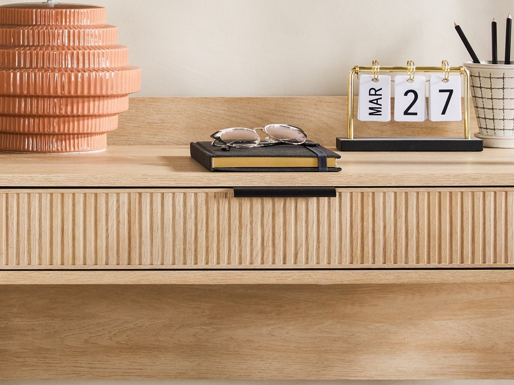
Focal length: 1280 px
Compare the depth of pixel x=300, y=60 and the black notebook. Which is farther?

pixel x=300, y=60

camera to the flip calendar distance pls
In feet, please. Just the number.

6.2

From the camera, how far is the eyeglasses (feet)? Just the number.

5.9

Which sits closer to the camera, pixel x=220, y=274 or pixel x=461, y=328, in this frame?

pixel x=220, y=274

